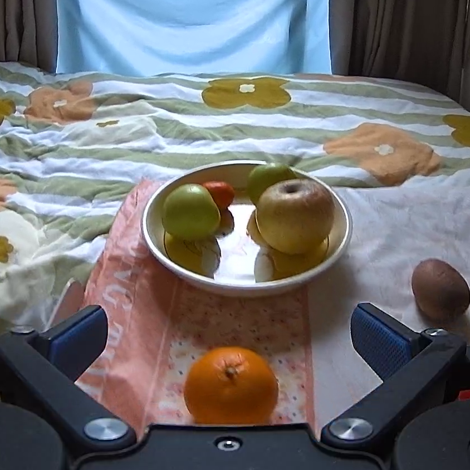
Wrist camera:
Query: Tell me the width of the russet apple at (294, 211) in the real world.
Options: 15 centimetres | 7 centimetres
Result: 7 centimetres
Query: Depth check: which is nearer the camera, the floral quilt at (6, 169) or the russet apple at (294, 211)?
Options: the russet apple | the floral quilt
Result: the russet apple
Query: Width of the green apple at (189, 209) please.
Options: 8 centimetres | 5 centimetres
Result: 5 centimetres
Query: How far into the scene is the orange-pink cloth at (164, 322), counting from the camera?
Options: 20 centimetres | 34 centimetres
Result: 34 centimetres
